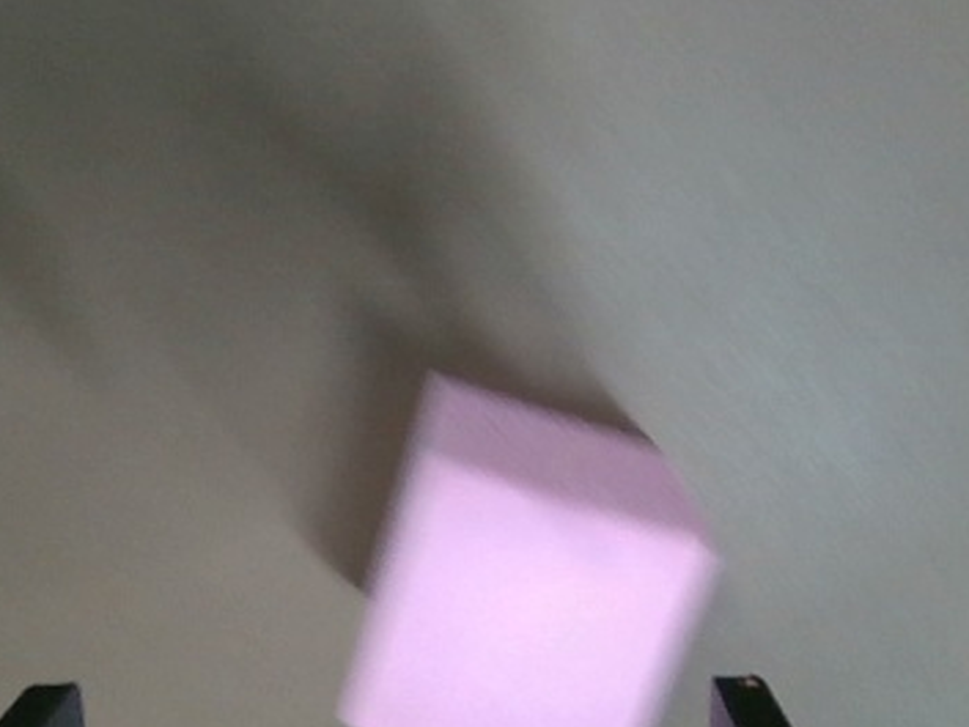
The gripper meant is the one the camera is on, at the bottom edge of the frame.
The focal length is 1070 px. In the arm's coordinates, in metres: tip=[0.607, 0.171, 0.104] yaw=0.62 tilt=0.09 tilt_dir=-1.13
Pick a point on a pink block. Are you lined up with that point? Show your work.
Pink block: at (547, 561)
Going straight down, the gripper lands at: (417, 555)
Offset right in the picture: about 0.026 m
Offset up in the picture: about -0.001 m
Picture right, in the arm's axes = (cos(yaw), sin(yaw)) = (cos(0.62), sin(0.62)) = (0.814, 0.581)
Picture up, in the arm's axes = (-sin(yaw), cos(yaw)) = (-0.581, 0.814)
Move = offset right * picture right + offset up * picture up = 0.026 * (0.814, 0.581) + (-0.001) * (-0.581, 0.814) = (0.022, 0.014) m
Target = tip + move = (0.607, 0.171) + (0.022, 0.014) = (0.629, 0.185) m
Length of the move = sqrt(0.022^2 + 0.014^2) = 0.026 m
Lined up (within 0.02 m)? 0.026 >= 0.02, so no
